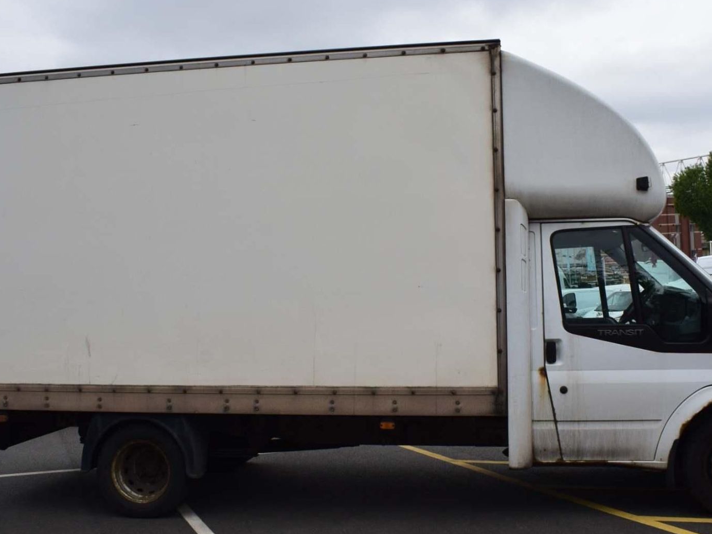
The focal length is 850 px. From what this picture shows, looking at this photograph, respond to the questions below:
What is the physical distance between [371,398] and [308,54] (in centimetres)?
247

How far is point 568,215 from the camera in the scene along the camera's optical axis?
6.03 m

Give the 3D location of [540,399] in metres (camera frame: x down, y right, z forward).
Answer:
(0.93, 1.28, 5.87)

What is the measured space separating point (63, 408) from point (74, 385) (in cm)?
20

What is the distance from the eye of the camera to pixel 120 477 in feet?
21.3

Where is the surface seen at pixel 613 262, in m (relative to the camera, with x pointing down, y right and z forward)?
(-0.03, 1.83, 5.96)

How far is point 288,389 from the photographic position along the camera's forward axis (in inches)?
233

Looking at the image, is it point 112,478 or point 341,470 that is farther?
point 341,470

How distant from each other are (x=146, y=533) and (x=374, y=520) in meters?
1.66

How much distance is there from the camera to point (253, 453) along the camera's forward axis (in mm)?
6718

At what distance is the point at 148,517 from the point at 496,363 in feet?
9.55

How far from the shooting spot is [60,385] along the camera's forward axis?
6.27 metres

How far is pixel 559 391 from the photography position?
231 inches

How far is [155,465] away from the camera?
21.5 feet

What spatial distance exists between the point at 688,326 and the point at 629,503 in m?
1.61

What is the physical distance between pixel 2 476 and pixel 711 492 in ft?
21.1

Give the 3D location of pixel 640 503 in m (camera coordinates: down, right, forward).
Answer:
(1.84, 2.21, 6.55)

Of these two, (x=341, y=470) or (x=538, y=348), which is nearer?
(x=538, y=348)

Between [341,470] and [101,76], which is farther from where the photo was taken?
[341,470]

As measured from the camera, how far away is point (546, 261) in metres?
6.03

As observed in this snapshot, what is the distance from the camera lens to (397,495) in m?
7.09
